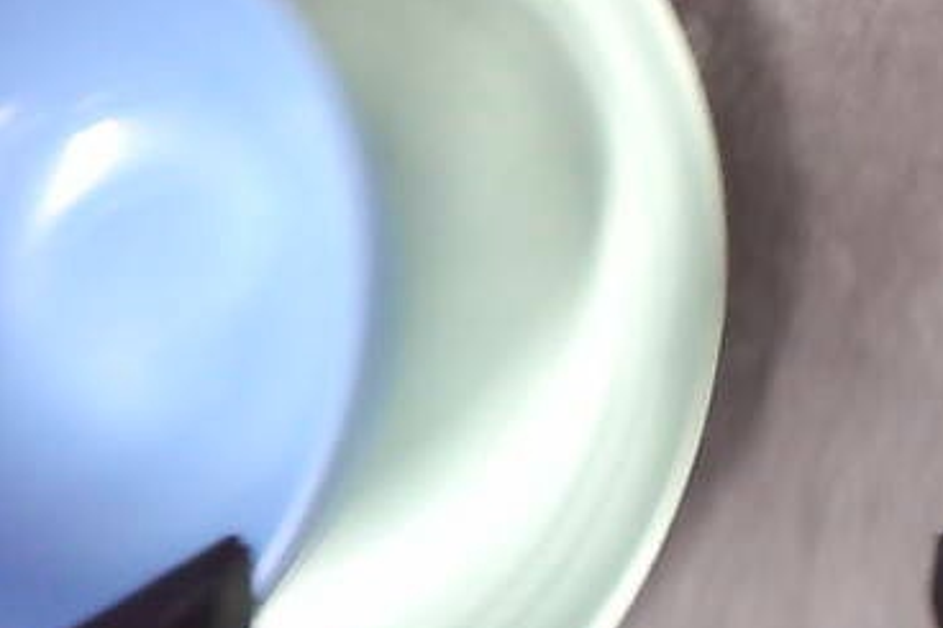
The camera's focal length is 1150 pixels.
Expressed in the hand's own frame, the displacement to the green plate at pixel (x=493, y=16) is 1.9 cm left, 4.2 cm up and 12.1 cm forward.
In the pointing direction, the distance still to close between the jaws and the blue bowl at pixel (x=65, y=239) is 12.6 cm.
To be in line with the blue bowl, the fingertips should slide 11.0 cm left.
